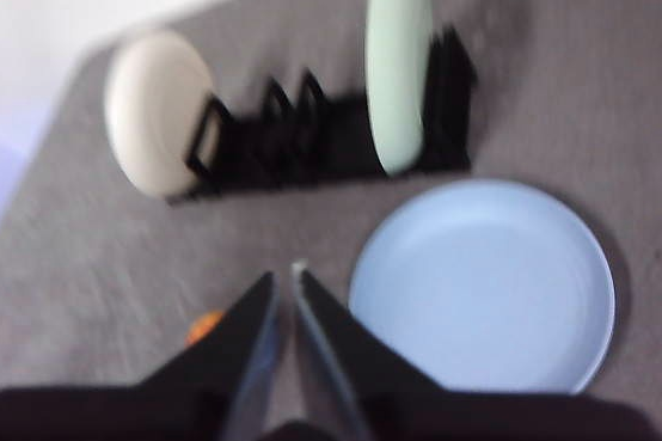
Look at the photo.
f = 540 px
Prompt: For the plate at pixel column 483, row 280, what's the left/right correction for the gripper?
[A] 159 millimetres to the right [B] 159 millimetres to the left
Response: A

Prompt: How far does the arm still need to advance before the fingertips are even with the plate at pixel column 483, row 280?
[A] 404 millimetres [B] 614 millimetres [C] 175 millimetres [D] 266 millimetres
Response: D

